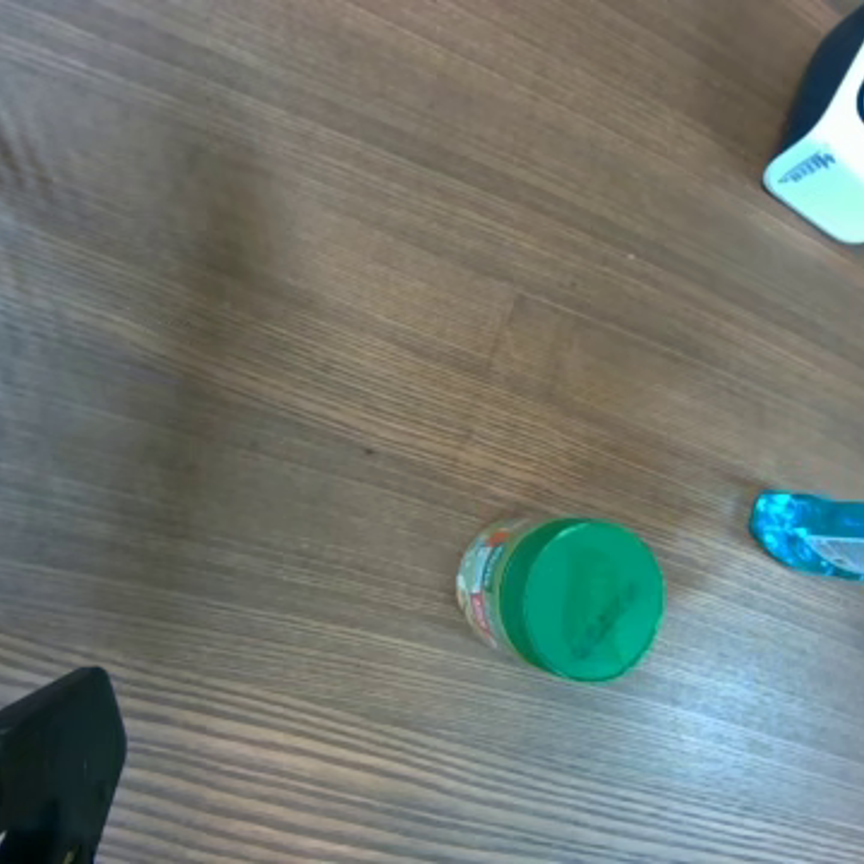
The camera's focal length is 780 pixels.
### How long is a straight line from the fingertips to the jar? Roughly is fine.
About 217mm

